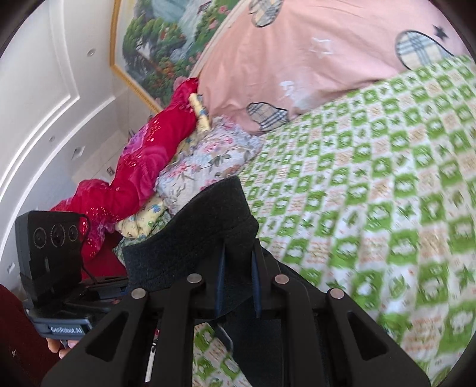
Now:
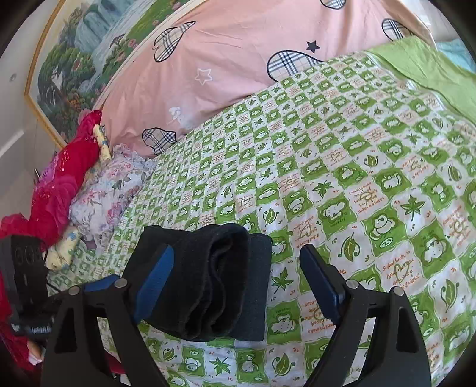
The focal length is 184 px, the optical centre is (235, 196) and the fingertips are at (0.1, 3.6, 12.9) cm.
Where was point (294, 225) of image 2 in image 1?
[417, 318]
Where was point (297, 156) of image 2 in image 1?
[446, 198]
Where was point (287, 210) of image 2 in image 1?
[419, 290]
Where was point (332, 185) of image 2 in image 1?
out of view
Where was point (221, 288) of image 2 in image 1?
out of view
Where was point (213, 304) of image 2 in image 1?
out of view
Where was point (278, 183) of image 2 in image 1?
[419, 236]
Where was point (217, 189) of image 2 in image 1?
[339, 208]
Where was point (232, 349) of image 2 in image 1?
out of view
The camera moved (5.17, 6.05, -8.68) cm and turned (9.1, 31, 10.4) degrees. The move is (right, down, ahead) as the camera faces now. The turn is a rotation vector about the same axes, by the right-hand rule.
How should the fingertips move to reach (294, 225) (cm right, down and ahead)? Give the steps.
In image 1: (417, 318)
Lens distortion: too large to triangulate
Depth ≈ 21.7 cm
Right of the camera ≈ 7.3 cm
Down from the camera ≈ 3.6 cm
Offset = (right, down, depth) - fingertips = (7.3, 3.6, 21.7) - (0.1, 3.6, 12.9) = (7.2, 0.0, 8.8) cm
Between the fingers? no
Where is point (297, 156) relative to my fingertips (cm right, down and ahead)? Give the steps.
In image 1: (446, 198)
Lens distortion: too large to triangulate
Depth ≈ 30.2 cm
Right of the camera ≈ 10.8 cm
Down from the camera ≈ -7.0 cm
Offset = (right, down, depth) - fingertips = (10.8, -7.0, 30.2) - (0.1, 3.6, 12.9) = (10.7, -10.6, 17.3) cm
Between the fingers? no
